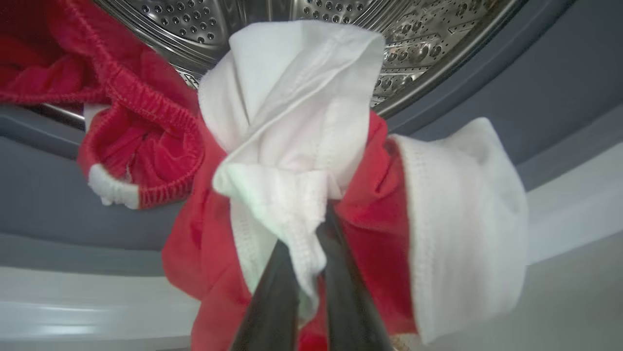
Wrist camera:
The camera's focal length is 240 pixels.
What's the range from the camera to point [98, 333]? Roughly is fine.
164 mm
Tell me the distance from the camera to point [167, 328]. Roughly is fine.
176 mm
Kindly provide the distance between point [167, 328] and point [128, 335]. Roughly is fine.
29 mm
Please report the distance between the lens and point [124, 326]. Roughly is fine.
168 mm
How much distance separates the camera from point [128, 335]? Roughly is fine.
171 mm
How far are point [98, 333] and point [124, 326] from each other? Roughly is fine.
19 mm
